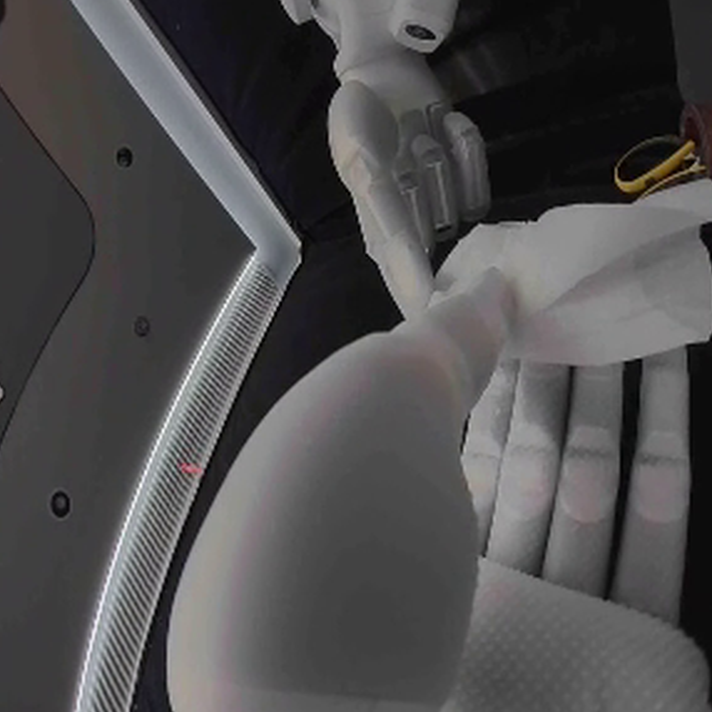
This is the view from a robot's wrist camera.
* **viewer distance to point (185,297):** 1.29 metres
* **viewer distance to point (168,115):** 1.21 metres
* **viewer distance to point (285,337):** 1.35 metres
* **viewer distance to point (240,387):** 1.38 metres
